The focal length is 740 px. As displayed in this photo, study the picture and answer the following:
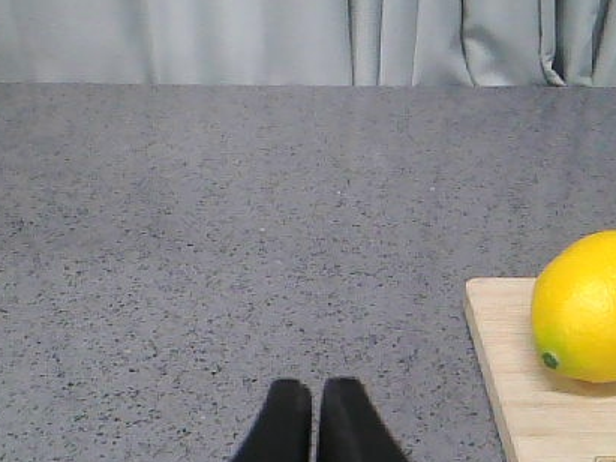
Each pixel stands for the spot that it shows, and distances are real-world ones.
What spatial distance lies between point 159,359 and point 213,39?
1.273 feet

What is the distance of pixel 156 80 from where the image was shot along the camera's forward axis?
72.9 cm

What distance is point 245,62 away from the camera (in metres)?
0.719

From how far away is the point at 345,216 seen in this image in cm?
53.3

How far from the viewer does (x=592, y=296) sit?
1.132 ft

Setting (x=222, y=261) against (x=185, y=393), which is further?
(x=222, y=261)

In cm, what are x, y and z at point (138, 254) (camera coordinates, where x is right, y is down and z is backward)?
(-11.3, 1.5, -49.6)

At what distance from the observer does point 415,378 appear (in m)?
0.401

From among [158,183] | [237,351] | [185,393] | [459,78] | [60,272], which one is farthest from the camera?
[459,78]

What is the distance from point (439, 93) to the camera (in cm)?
70.8

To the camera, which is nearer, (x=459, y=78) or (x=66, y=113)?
(x=66, y=113)

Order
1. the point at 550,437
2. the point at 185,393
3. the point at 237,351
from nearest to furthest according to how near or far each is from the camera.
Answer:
the point at 550,437
the point at 185,393
the point at 237,351

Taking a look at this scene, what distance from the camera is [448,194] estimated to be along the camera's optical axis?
55.8 centimetres

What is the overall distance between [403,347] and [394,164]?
8.41 inches

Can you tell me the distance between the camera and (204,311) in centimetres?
44.7

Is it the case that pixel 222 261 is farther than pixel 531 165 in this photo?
No

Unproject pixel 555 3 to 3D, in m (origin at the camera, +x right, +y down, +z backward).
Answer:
(0.223, -0.205, -0.667)

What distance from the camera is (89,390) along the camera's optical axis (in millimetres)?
395

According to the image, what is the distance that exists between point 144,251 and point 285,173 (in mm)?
139

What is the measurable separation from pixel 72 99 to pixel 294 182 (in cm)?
25.5

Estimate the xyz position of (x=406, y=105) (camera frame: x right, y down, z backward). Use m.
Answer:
(0.092, -0.117, -0.686)

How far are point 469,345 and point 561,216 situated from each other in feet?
0.531

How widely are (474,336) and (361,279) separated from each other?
8.6 centimetres
